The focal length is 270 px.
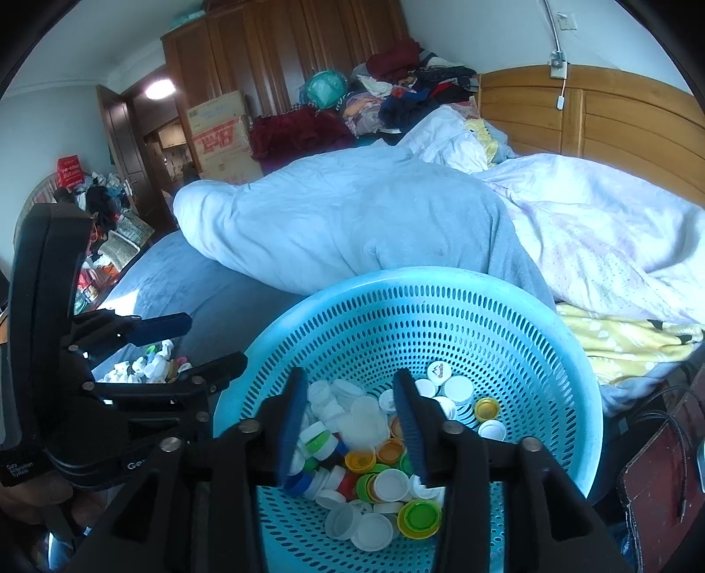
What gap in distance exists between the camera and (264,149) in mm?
1399

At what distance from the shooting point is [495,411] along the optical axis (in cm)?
26.0

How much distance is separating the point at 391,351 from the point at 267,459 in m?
0.318

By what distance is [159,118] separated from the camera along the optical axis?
1955 mm

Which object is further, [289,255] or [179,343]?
[289,255]

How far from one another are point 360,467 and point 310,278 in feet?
1.238

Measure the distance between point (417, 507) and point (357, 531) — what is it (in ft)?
0.193

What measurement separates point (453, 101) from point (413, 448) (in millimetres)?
1591

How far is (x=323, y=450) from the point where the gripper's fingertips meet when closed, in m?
0.169

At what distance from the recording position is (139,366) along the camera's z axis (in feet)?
1.407

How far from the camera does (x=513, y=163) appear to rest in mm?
563

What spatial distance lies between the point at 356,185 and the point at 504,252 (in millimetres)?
679

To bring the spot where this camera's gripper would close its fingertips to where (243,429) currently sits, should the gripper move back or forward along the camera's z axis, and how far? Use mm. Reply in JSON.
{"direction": "back", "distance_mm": 55}

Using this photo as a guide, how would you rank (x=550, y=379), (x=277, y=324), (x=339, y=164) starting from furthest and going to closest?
(x=339, y=164) → (x=277, y=324) → (x=550, y=379)

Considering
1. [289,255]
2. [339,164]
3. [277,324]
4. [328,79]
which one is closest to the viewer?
[277,324]

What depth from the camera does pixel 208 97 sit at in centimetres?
140.9

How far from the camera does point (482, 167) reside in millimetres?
710

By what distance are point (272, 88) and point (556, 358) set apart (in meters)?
2.300

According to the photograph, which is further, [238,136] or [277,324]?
[238,136]

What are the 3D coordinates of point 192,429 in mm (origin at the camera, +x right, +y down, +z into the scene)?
(-68, 55, 97)

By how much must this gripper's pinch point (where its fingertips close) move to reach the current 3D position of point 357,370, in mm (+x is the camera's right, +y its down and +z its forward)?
(13, 52, 232)

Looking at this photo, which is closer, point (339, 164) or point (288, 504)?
point (288, 504)

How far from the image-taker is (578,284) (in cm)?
27.4

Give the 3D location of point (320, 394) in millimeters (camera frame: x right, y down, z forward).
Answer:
(-31, 110, 319)

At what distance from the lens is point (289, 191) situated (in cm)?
99.6

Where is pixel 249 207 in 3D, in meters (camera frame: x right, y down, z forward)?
(-0.366, -0.369, 0.931)

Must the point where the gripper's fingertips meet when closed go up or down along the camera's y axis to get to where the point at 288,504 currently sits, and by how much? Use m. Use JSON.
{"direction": "down", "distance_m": 0.157}
